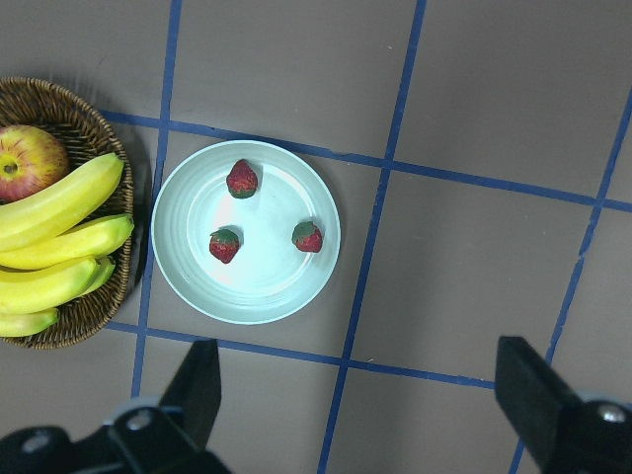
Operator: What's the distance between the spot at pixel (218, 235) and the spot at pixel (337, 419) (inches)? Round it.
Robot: A string stretched from the spot at pixel (218, 235) to the spot at pixel (337, 419) would measure 11 in.
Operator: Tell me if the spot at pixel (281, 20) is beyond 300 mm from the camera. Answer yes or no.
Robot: yes
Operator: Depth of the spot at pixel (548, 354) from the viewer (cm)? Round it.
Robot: The spot at pixel (548, 354) sits 55 cm from the camera.
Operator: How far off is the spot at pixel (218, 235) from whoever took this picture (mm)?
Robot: The z-distance from the camera to the spot at pixel (218, 235) is 480 mm.
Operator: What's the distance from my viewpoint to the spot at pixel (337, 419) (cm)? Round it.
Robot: In this image, the depth of the spot at pixel (337, 419) is roughly 56 cm.
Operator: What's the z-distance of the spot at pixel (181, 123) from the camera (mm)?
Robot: The distance from the camera to the spot at pixel (181, 123) is 482 mm.
